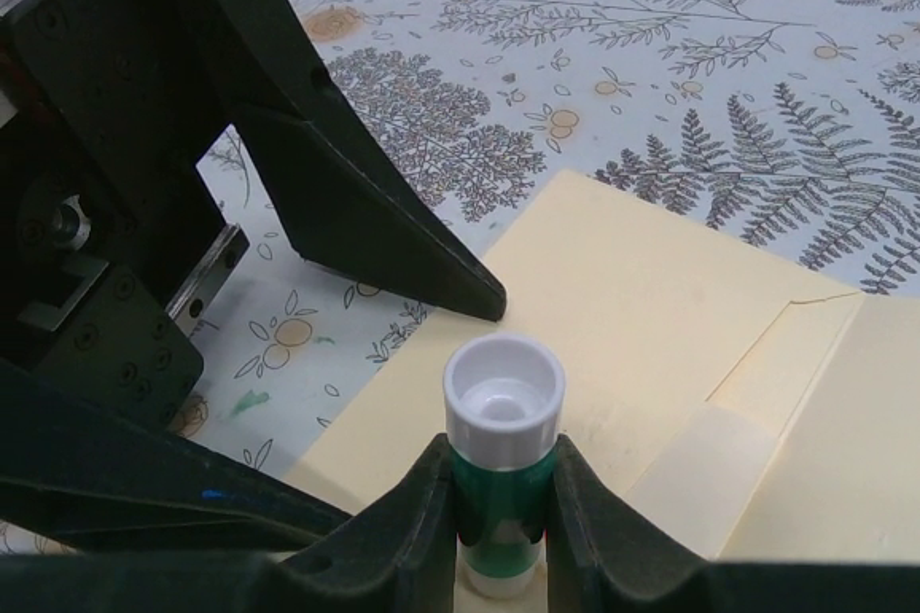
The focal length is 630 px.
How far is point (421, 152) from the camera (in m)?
0.243
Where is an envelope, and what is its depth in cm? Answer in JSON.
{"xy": [755, 398], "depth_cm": 17.6}
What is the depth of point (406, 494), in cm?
10.6
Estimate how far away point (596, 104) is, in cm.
24.6
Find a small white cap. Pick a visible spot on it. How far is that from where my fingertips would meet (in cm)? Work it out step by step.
Where the fingertips would meet: pixel (504, 450), depth ≈ 14.9 cm
Small white cap: pixel (503, 382), depth ≈ 10.4 cm
Ahead = object depth − fingertip depth = 10.4 − 14.9 = -4.5 cm
Right of the fingertips ≈ 0.0 cm
Down from the fingertips ≈ -1.7 cm
Distance = √(ahead² + right² + down²) = √((-4.5)² + 0.0² + (-1.7)²) = 4.8 cm
